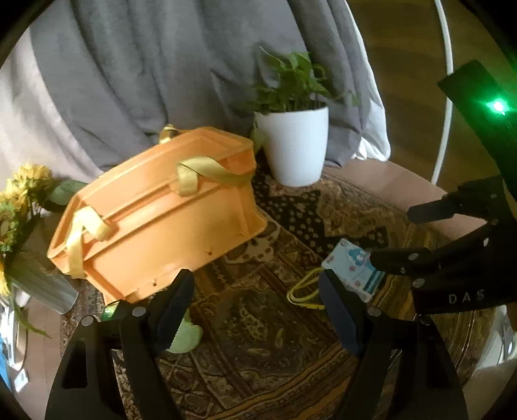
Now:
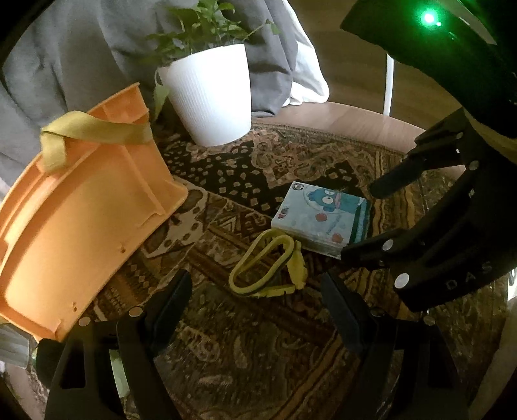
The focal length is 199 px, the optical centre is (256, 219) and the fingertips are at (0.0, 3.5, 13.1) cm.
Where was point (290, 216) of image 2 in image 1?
[334, 263]
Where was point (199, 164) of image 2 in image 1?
[276, 200]
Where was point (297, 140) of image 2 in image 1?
[353, 199]
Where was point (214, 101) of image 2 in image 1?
[297, 152]
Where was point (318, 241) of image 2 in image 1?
[346, 282]
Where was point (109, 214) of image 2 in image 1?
[209, 226]
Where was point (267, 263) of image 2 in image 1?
[311, 288]
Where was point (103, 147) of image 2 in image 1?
[222, 185]
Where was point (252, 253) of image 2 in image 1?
[305, 280]
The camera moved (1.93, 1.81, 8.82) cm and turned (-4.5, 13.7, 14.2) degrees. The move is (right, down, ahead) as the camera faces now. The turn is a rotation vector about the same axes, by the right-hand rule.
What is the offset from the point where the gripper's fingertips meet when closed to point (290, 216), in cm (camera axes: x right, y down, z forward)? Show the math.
In image 1: (334, 263)
Lens distortion: too large to triangulate
Estimated depth ≈ 14.4 cm
Right of the camera = (x - centre x) · depth / focal length = (290 - 256) · 14.4 / 199 = 2.5 cm
Down from the camera = (y - centre y) · depth / focal length = (216 - 219) · 14.4 / 199 = -0.2 cm
Offset = (right, down, depth) - fingertips = (2.5, -0.2, 14.4) - (0.0, 3.5, 13.1) = (2.5, -3.7, 1.3) cm
If I closed now, would that point be between the fingertips? no
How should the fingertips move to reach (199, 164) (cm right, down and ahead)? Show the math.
In image 1: (276, 200)
Lens distortion: too large to triangulate
Estimated depth ≈ 27.3 cm
Right of the camera ≈ -8.2 cm
Down from the camera ≈ -7.9 cm
Offset = (right, down, depth) - fingertips = (-8.2, -7.9, 27.3) - (0.0, 3.5, 13.1) = (-8.2, -11.4, 14.2) cm
If I closed now, would that point be between the fingertips? no
